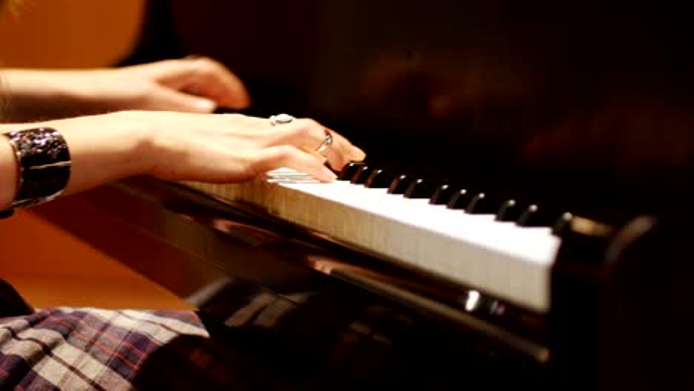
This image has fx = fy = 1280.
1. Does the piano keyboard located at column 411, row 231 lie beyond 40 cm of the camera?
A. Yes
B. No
A
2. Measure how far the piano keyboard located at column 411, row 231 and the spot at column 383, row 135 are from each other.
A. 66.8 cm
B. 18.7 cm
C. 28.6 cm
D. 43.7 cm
C
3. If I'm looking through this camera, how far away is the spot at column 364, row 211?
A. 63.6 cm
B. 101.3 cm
B
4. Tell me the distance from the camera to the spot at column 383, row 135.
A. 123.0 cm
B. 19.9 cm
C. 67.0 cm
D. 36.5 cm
A
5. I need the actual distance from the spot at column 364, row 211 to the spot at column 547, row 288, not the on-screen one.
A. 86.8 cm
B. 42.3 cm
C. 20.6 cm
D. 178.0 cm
C
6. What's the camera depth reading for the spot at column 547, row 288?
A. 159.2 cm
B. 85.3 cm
B
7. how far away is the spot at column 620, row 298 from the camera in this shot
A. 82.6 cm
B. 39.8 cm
A
